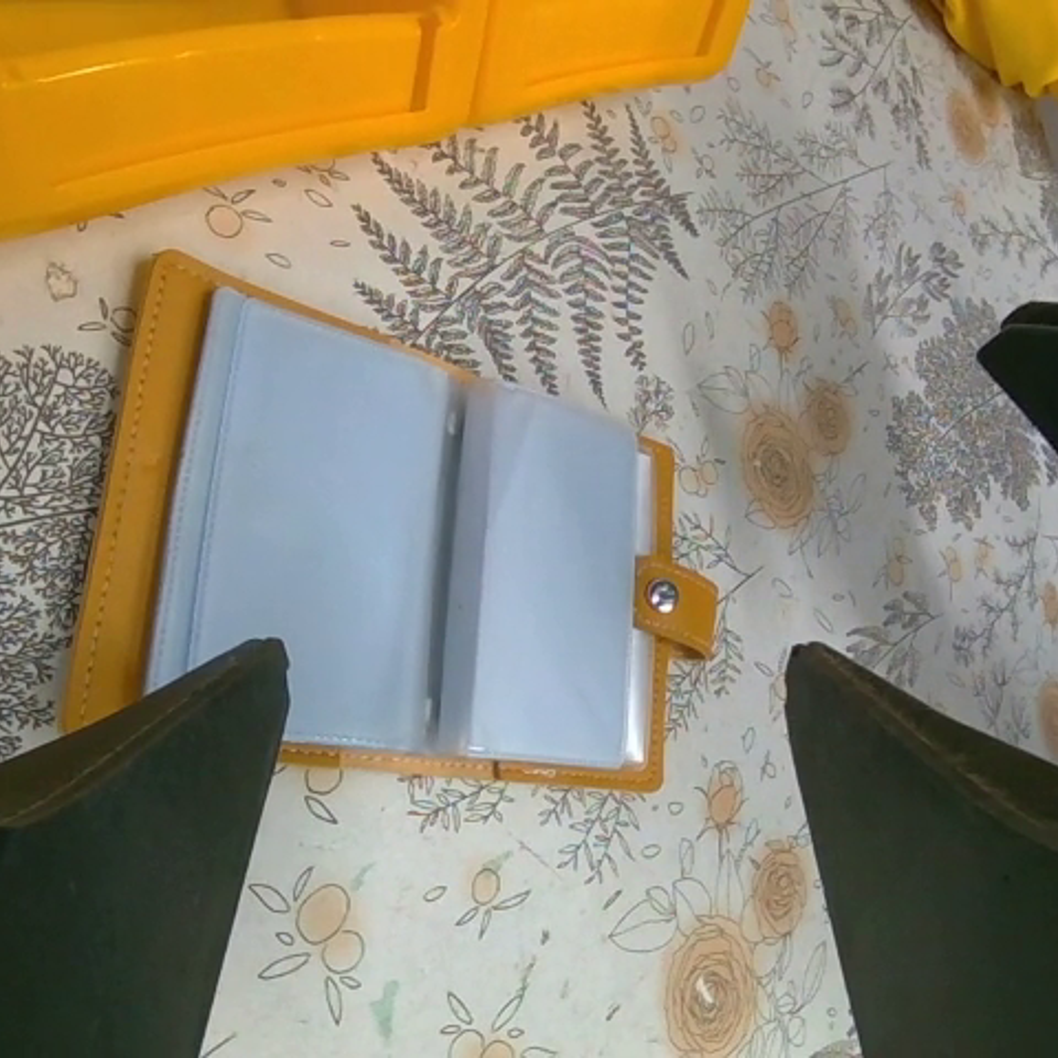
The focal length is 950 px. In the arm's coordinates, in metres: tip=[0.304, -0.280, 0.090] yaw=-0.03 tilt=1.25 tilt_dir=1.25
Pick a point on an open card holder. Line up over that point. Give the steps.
Open card holder: pixel (318, 552)
Going straight down, the gripper lands at: (321, 695)
Offset right in the image ≈ -0.002 m
Offset up in the image ≈ 0.032 m
Image right, in the arm's axes = (cos(yaw), sin(yaw)) = (cos(-0.03), sin(-0.03)) = (1.000, -0.030)
Image up, in the arm's axes = (-sin(yaw), cos(yaw)) = (0.030, 1.000)
Move = offset right × image right + offset up × image up = -0.002 × (1.000, -0.030) + 0.032 × (0.030, 1.000) = (-0.001, 0.032) m
Goal = tip + move = (0.304, -0.280) + (-0.001, 0.032) = (0.303, -0.248) m
Distance to move = √((-0.001)² + 0.032²) = 0.032 m
Lined up before moving (within 0.02 m)? 0.032 ≥ 0.02, so no
